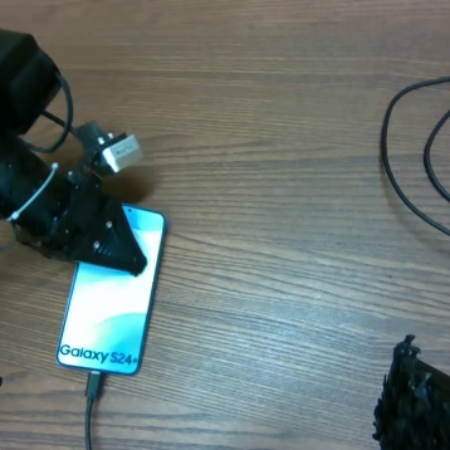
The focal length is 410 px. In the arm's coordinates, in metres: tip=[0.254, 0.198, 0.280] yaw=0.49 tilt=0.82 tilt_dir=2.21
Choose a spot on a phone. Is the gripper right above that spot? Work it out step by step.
Phone: pixel (106, 322)
Spot straight below the gripper: (241, 383)
Gap right in the picture ~ -0.120 m
Gap up in the picture ~ 0.051 m
Picture right, in the arm's axes = (cos(yaw), sin(yaw)) = (cos(0.49), sin(0.49)) = (0.882, 0.471)
Picture up, in the arm's axes = (-sin(yaw), cos(yaw)) = (-0.471, 0.882)
Move = gap right * picture right + gap up * picture up = -0.120 * (0.882, 0.471) + 0.051 * (-0.471, 0.882) = (-0.130, -0.012) m
Target = tip + move = (0.254, 0.198) + (-0.130, -0.012) = (0.124, 0.186) m
Distance to move = sqrt((-0.130)**2 + (-0.012)**2) = 0.131 m
Lined up (within 0.02 m)? 0.131 >= 0.02, so no
